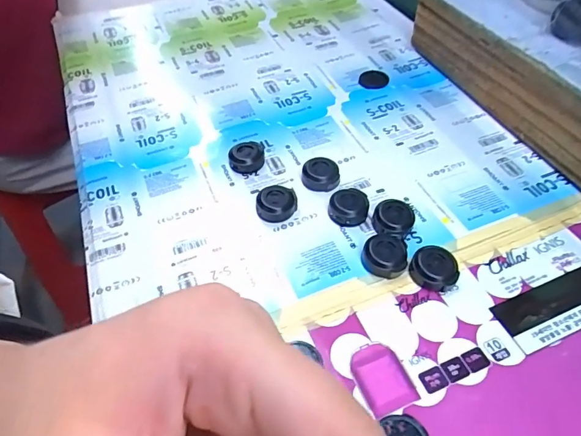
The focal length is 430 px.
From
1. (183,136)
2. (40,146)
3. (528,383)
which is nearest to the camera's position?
(528,383)

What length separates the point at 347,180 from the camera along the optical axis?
13.73 inches

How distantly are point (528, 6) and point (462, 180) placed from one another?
181mm

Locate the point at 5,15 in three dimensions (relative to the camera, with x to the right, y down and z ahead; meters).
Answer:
(-0.357, -0.253, 0.536)

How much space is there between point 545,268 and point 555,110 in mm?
128

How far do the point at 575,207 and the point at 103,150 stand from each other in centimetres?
39.2

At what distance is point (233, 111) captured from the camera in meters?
0.417

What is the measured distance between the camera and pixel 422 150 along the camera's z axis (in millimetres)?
367

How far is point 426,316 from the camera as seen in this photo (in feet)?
0.887

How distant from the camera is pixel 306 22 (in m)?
0.522

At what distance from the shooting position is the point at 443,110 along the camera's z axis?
1.315ft

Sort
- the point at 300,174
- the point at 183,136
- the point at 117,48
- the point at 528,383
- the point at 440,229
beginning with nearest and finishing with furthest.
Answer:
the point at 528,383, the point at 440,229, the point at 300,174, the point at 183,136, the point at 117,48

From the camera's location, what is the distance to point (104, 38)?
52.2 cm

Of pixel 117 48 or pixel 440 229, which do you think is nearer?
pixel 440 229

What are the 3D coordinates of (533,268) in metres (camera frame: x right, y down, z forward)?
(0.164, 0.034, 0.289)

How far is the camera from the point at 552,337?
0.258 m

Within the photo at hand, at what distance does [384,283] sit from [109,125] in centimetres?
29.8

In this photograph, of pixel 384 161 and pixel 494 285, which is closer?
pixel 494 285

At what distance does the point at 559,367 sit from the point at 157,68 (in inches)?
18.15

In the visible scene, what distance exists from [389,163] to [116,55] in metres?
0.345

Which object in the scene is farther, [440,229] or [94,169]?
[94,169]

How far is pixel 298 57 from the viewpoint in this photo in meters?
0.468

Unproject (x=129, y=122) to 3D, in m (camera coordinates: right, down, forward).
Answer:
(-0.156, -0.093, 0.414)
